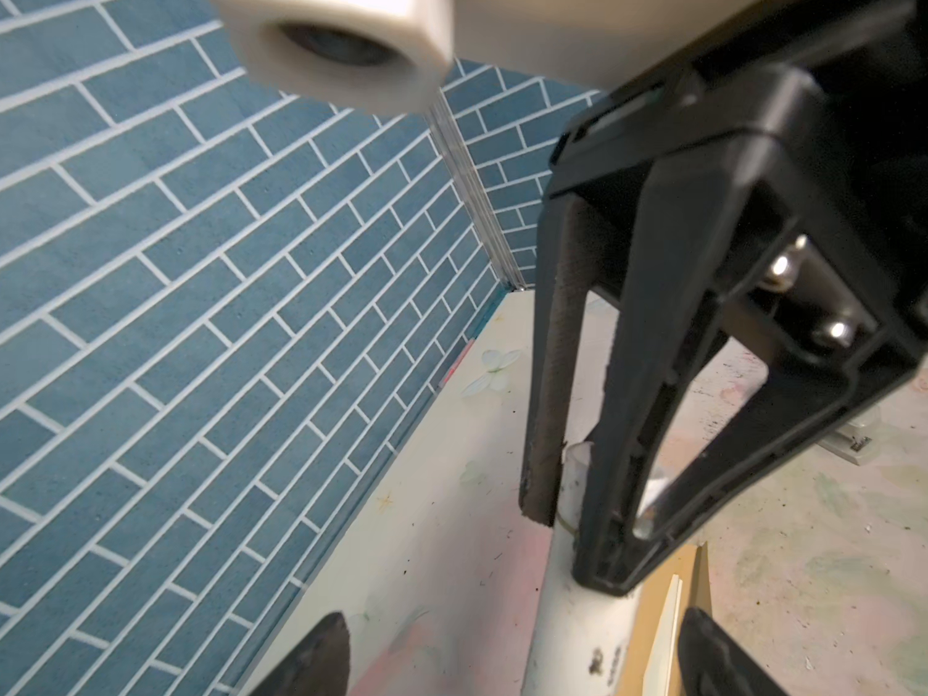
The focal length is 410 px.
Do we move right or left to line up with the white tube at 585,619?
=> right
